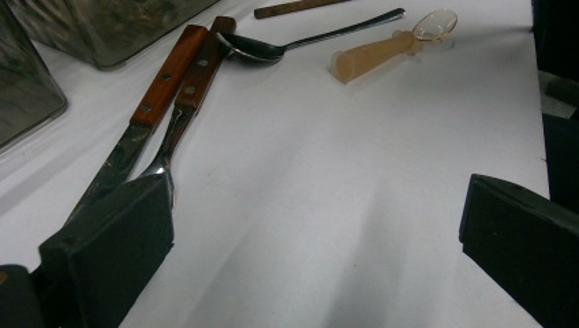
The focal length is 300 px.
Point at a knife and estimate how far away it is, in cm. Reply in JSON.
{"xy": [114, 174], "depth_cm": 13.9}
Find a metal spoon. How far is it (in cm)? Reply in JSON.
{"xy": [254, 49], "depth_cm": 19.9}
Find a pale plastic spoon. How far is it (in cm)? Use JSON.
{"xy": [354, 62], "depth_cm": 19.4}
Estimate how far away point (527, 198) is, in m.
0.067
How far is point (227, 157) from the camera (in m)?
0.157
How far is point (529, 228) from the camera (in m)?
0.063
